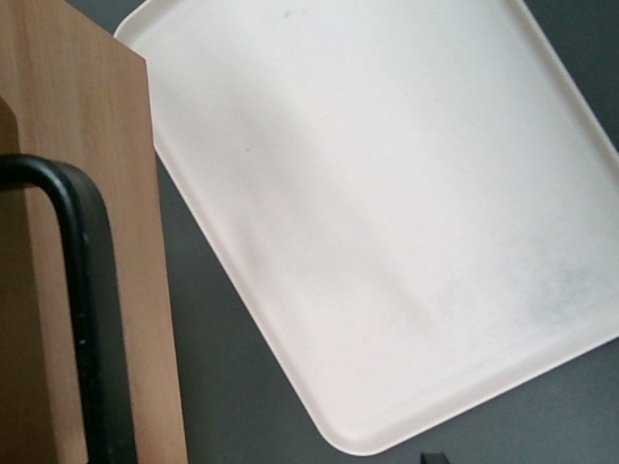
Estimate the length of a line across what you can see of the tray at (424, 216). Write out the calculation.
Physical span ~ 27.2 cm
Edge pixels: (221, 259), (560, 63)
Apparent span = sqrt((560 - 221)**2 + (259 - 63)**2) = 392 px
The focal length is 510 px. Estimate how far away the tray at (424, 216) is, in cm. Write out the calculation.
Depth = focal length * physical span / apparent span = 510 * 27.2 / 392 = 35.4 cm
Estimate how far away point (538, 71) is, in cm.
33.3
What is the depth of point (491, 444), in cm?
36.6
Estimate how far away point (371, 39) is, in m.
0.356
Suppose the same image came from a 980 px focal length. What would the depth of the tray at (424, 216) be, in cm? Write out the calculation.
Depth = focal length * physical span / apparent span = 980 * 27.2 / 392 = 68.0 cm
